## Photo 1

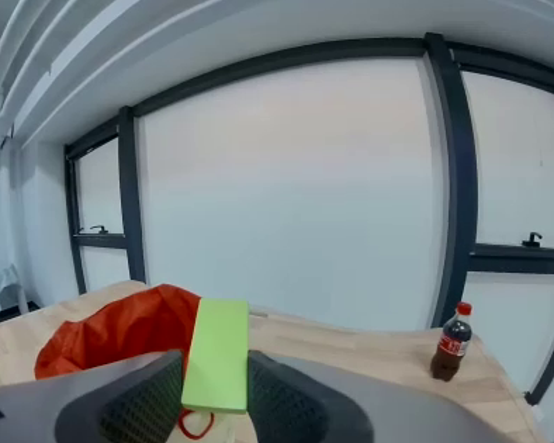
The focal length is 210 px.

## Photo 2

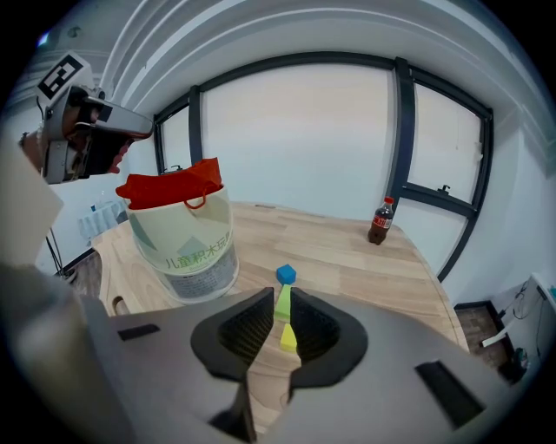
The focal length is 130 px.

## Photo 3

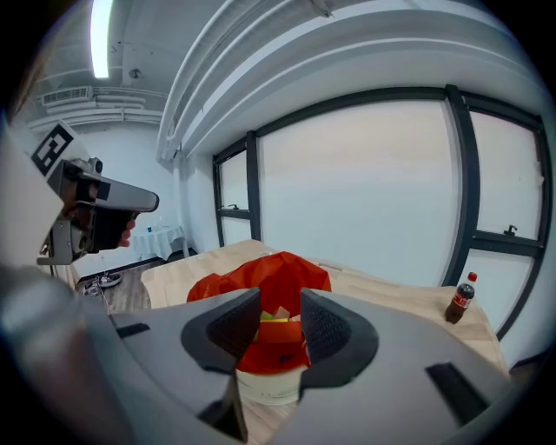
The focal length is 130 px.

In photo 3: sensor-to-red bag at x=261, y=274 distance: 8.6 inches.
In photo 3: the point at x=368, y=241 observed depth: 30.5 inches.
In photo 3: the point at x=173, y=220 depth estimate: 85.1 inches.
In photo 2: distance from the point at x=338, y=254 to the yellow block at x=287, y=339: 10.5 inches.
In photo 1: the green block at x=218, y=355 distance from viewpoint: 3.7 inches.
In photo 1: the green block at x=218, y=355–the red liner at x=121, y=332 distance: 6.8 inches.
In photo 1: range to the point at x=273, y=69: 36.5 inches.
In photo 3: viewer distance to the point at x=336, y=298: 3.3 inches.
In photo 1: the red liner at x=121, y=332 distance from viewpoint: 6.9 inches.
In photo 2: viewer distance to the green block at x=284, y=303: 8.1 inches.
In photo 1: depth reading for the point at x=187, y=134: 42.1 inches.
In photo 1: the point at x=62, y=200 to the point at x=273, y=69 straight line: 78.4 inches.
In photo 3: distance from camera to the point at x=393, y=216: 25.6 inches.
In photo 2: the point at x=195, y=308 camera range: 2.6 inches.
